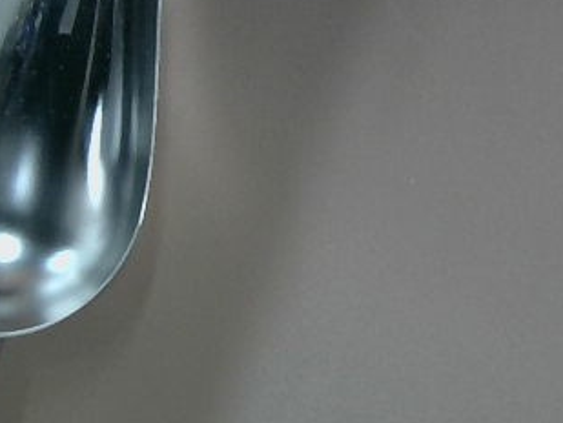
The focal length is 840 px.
By my estimate, the spot at (217,217) is 31.8 centimeters from the camera.
Seen from the camera, the spot at (106,190) lies at a depth of 29.8 centimeters.
From the viewpoint of this photo, the spot at (137,199) is 28.8 centimeters away.
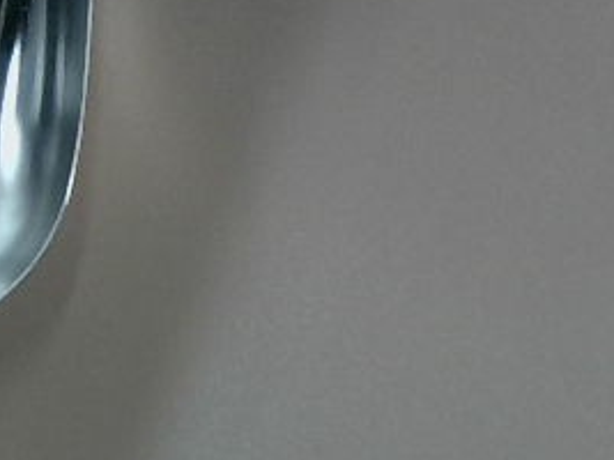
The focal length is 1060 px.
By my estimate, the spot at (116,152) is 31.6 centimeters from the camera.
Seen from the camera, the spot at (608,169) lies at a depth of 30.5 centimeters.
From the viewpoint of this photo, the spot at (251,104) is 31.0 centimeters away.
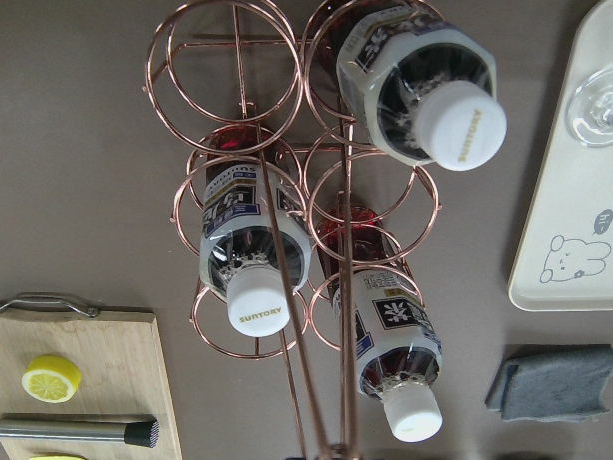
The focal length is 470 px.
By my estimate, the spot at (10,276) is 47.5 centimeters from the camera.
Seen from the camera, the spot at (466,78) lies at a depth of 21.2 centimeters.
From the viewpoint of this photo, the spot at (50,328) is 48.3 centimeters away.
